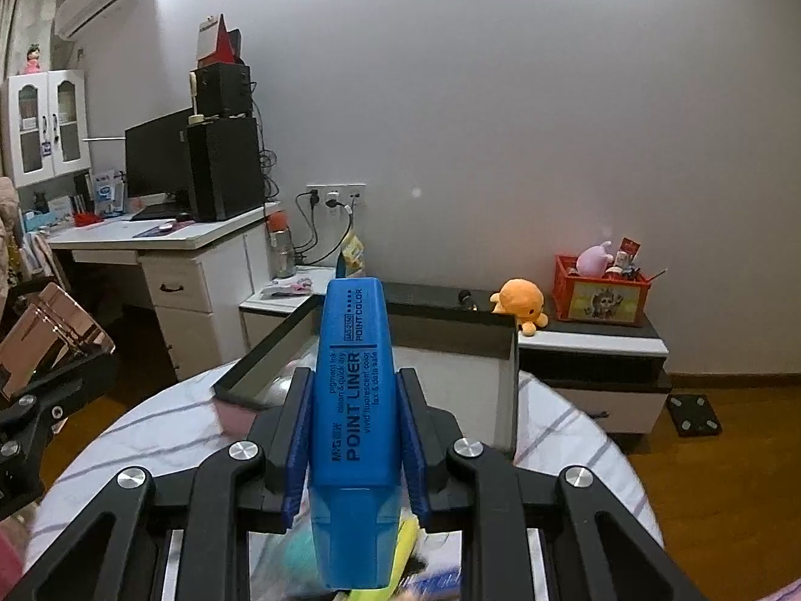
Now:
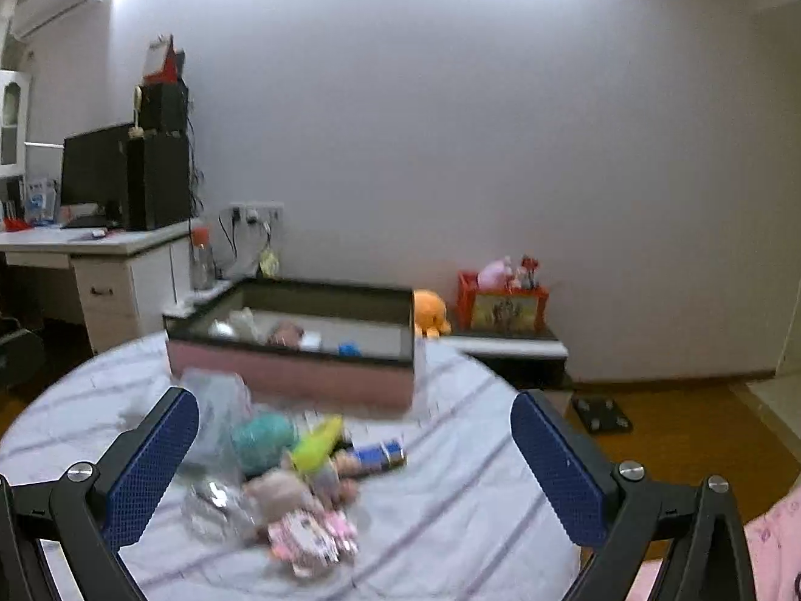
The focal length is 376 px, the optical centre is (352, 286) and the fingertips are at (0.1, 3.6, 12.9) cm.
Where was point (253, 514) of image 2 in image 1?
out of view
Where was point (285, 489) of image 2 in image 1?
out of view
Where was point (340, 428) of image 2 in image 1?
[413, 543]
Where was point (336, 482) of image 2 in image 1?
out of view
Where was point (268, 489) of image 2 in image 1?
out of view
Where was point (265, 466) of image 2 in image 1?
[317, 591]
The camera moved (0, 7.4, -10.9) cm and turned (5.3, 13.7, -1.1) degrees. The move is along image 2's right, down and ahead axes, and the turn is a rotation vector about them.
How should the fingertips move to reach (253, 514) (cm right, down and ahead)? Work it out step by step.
Match in image 1: out of view, so can't triangulate
Depth by eye ≈ 21.7 cm
Right of the camera ≈ -6.8 cm
Down from the camera ≈ 15.6 cm
From the fingertips = (right, down, depth) - fingertips = (-6.8, 15.6, 21.7) - (0.1, 3.6, 12.9) = (-6.9, 12.0, 8.8) cm
Would the fingertips close on that exact spot? no
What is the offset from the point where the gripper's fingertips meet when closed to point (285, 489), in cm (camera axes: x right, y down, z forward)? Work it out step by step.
Match in image 1: out of view, so can't triangulate
Depth by eye ≈ 22.2 cm
Right of the camera ≈ -4.4 cm
Down from the camera ≈ 13.6 cm
From the fingertips = (right, down, depth) - fingertips = (-4.4, 13.6, 22.2) - (0.1, 3.6, 12.9) = (-4.5, 10.0, 9.3) cm
Would the fingertips close on that exact spot? no
